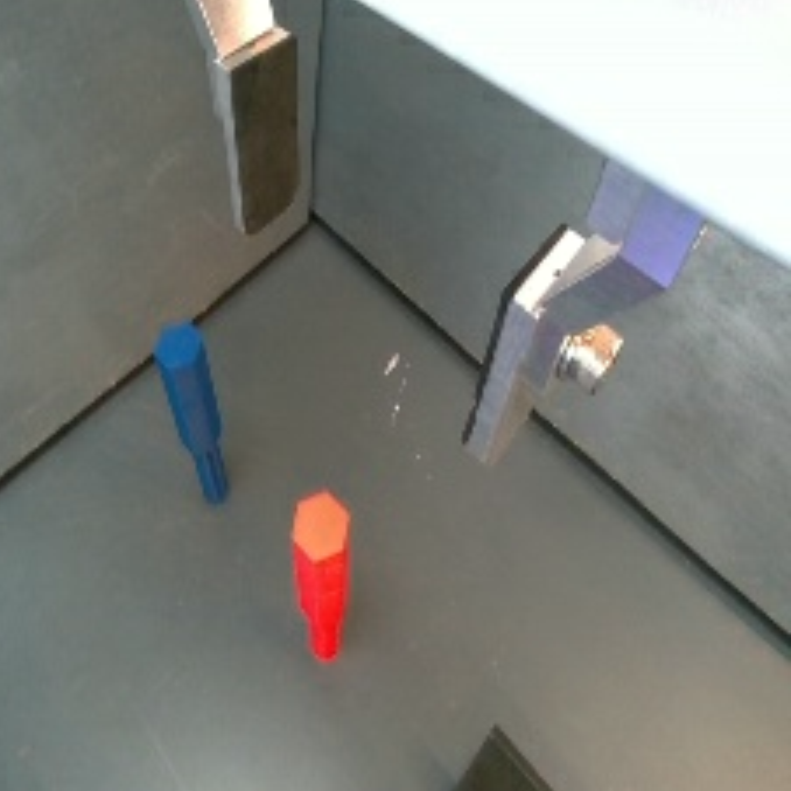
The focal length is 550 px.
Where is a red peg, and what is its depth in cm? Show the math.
Pixel: (320, 523)
Endpoints: (295, 575), (348, 575)
Span in the image = 348 - 295 = 53 px
Physical span: about 2.1 cm
Distance = focal length * physical span / span in the image = 550 * 2.1 / 53 = 21.8 cm
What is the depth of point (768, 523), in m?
0.29
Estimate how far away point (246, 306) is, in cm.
40.4
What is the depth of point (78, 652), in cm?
28.9
